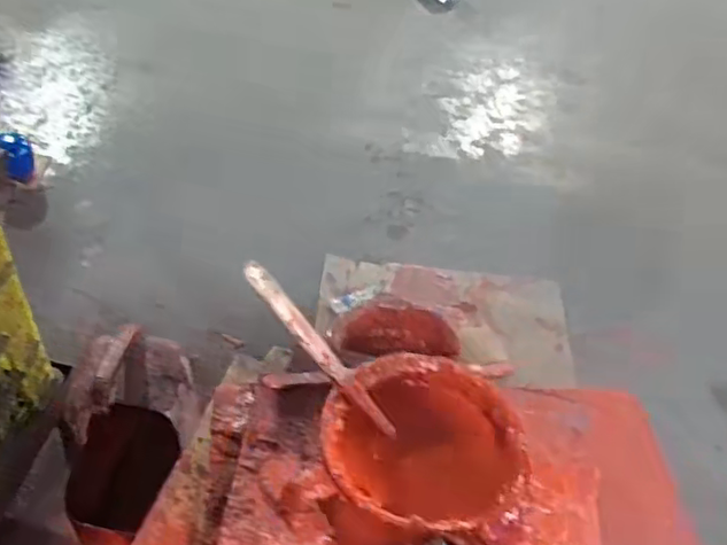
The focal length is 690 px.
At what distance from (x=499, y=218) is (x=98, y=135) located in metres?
1.19

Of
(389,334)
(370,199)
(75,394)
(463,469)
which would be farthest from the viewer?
(370,199)

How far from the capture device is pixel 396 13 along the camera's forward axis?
2.50 meters

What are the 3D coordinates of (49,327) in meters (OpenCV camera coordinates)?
(-0.600, 0.105, 1.247)

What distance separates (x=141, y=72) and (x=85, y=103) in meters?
0.26

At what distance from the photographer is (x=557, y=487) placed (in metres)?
0.61

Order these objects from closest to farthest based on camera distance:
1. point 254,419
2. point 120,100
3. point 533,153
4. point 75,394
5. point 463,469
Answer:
point 463,469
point 254,419
point 75,394
point 533,153
point 120,100

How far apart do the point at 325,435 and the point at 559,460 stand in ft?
0.77

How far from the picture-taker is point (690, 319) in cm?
150.2

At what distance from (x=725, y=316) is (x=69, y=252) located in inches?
52.11

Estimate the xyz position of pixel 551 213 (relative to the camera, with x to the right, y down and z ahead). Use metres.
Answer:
(0.396, -0.124, 1.604)

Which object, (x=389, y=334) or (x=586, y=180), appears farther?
(x=586, y=180)

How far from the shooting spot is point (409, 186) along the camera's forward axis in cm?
164.1

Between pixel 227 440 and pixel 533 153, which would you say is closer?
pixel 227 440

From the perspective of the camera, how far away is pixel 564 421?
2.173ft

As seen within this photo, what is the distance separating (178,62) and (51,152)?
0.61 meters

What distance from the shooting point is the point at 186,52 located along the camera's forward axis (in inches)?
93.80

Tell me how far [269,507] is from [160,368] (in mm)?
284

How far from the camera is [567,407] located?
0.68 m

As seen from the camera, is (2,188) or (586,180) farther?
(586,180)

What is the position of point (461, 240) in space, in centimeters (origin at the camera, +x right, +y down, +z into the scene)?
(20.5, -6.9, 158.6)

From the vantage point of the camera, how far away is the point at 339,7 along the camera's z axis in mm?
2552

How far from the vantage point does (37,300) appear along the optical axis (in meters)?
1.32
